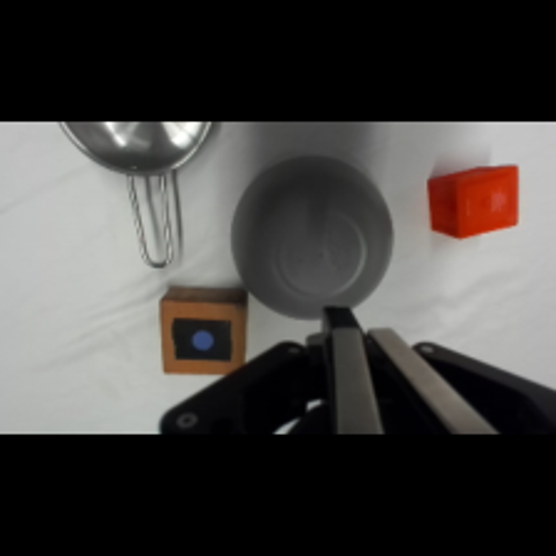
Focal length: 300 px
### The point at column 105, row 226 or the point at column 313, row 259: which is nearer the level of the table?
point at column 105, row 226

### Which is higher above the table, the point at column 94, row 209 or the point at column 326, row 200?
point at column 326, row 200

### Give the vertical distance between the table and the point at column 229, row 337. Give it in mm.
37

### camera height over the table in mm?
337

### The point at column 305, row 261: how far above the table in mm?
64

